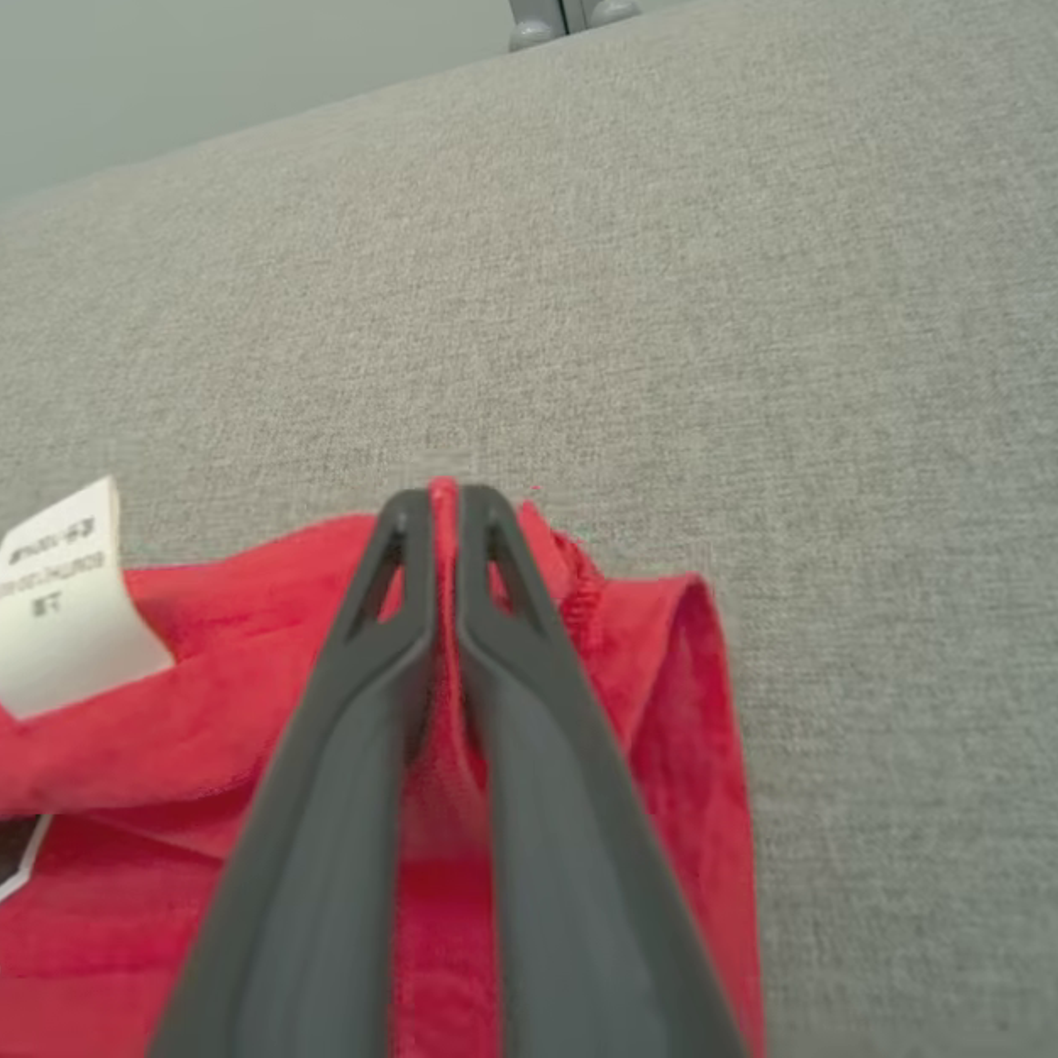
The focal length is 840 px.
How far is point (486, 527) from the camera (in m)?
0.097
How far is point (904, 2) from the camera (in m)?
0.279
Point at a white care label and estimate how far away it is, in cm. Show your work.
Location: (63, 596)
Opposite edges: (29, 517), (88, 697)
Apparent size = √((88 - 29)² + (697 - 517)²) = 189 px
Real size ≈ 2.9 cm
Distance from the camera = focal length × real size / apparent size = 840 × 2.9 / 189 = 12.9 cm
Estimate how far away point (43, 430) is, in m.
0.277
